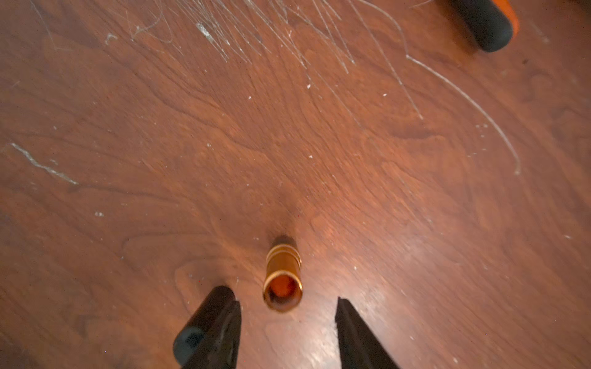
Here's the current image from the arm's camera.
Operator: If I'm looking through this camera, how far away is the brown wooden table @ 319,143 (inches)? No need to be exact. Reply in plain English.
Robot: The camera sees the brown wooden table @ 319,143 at a depth of 6in.
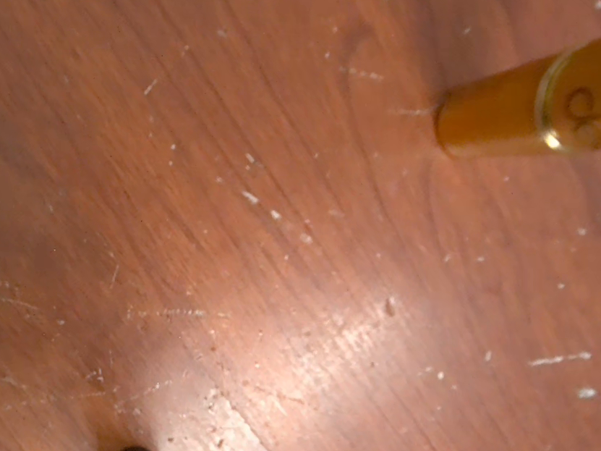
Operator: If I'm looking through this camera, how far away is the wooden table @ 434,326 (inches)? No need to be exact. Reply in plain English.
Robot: The camera sees the wooden table @ 434,326 at a depth of 6in.
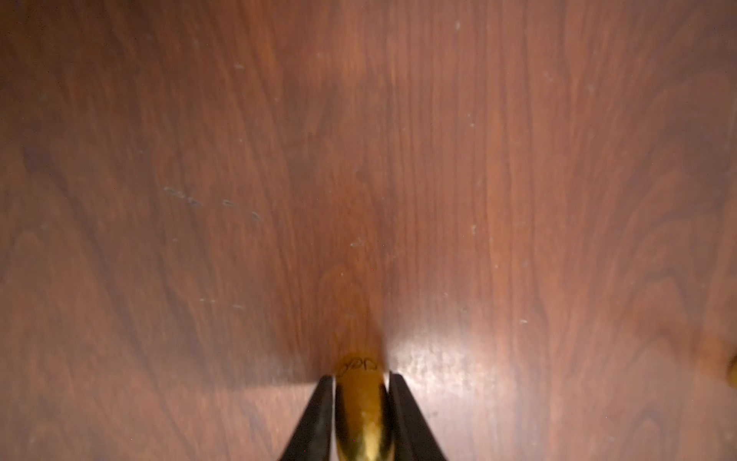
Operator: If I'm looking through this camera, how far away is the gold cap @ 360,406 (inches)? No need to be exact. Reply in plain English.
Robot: The camera sees the gold cap @ 360,406 at a depth of 3in.
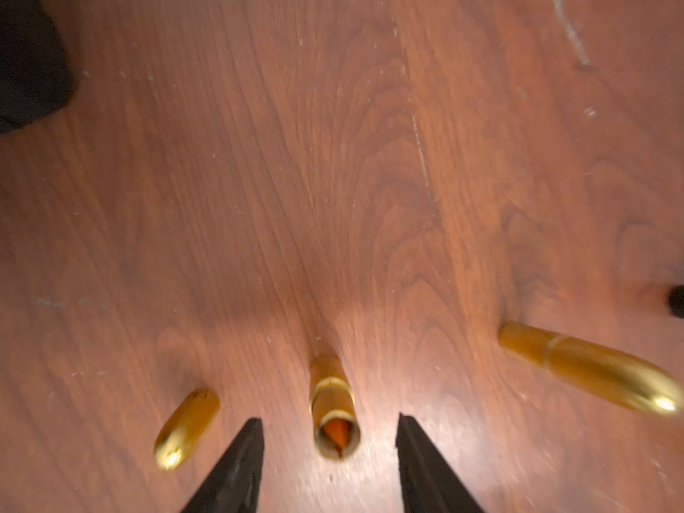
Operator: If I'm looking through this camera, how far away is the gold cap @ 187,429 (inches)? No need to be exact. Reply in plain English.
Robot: The camera sees the gold cap @ 187,429 at a depth of 5in.
